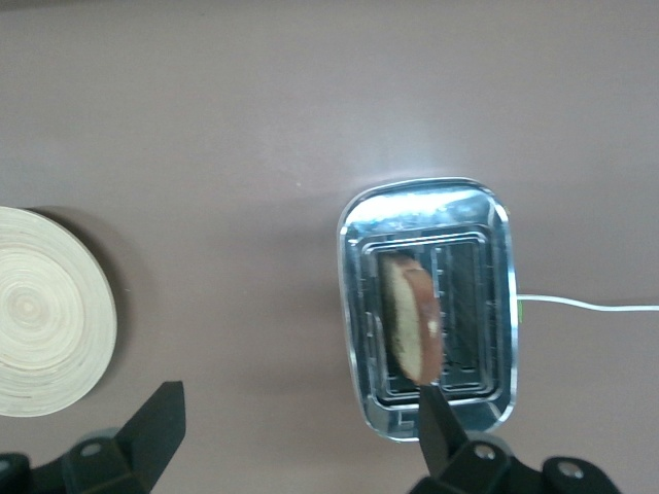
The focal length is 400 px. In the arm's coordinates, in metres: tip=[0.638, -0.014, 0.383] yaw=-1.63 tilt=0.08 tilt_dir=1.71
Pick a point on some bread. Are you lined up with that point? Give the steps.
Bread: pixel (413, 319)
Spot straight below the gripper: (342, 255)
Error right in the picture ≈ 0.066 m
Error up in the picture ≈ -0.021 m
Picture right, in the arm's axes = (cos(yaw), sin(yaw)) = (cos(-1.63), sin(-1.63)) = (-0.059, -0.998)
Picture up, in the arm's axes = (-sin(yaw), cos(yaw)) = (0.998, -0.059)
Move = error right × picture right + error up × picture up = 0.066 × (-0.059, -0.998) + (-0.021) × (0.998, -0.059) = (-0.025, -0.065) m
Target = tip + move = (0.638, -0.014) + (-0.025, -0.065) = (0.613, -0.079) m
Distance to move = √((-0.025)² + (-0.065)²) = 0.070 m
Lined up (within 0.02 m)? 0.070 ≥ 0.02, so no
